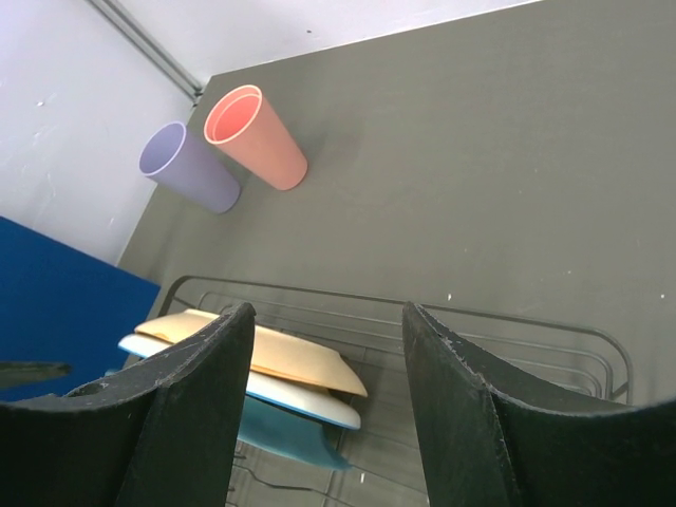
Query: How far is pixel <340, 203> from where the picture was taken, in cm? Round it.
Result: 53 cm
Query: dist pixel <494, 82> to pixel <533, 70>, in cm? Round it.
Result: 4 cm
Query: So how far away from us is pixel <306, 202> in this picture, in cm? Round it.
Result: 56 cm
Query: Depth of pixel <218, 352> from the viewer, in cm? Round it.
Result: 10 cm
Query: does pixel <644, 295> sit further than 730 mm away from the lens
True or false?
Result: false
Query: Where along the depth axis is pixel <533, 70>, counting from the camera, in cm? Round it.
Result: 47 cm
